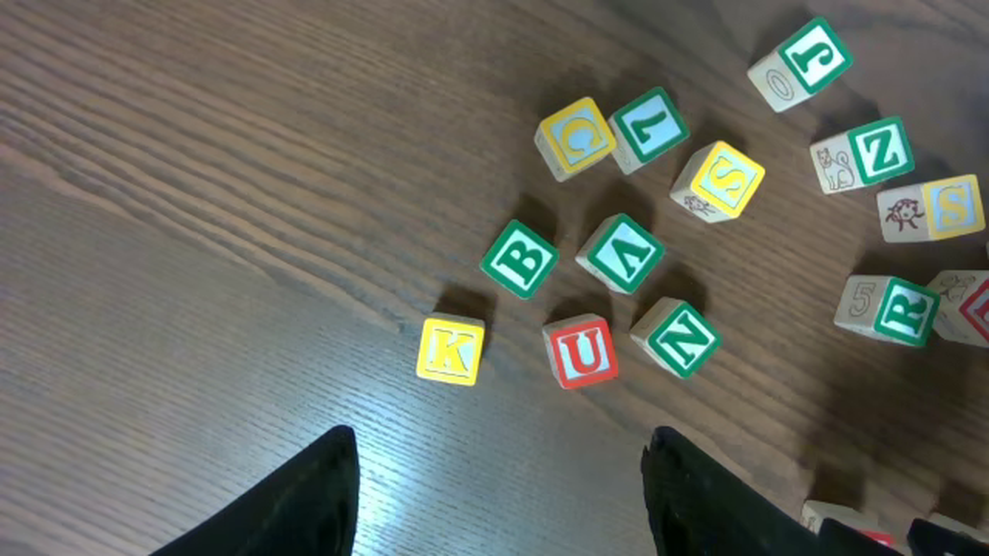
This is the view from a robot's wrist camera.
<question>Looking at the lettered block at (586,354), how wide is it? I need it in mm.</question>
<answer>33 mm</answer>
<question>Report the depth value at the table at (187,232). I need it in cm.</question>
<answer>27.3 cm</answer>
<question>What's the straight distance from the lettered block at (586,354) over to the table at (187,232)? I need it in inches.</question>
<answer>8.8 in</answer>
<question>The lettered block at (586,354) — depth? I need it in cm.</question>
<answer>25.2 cm</answer>
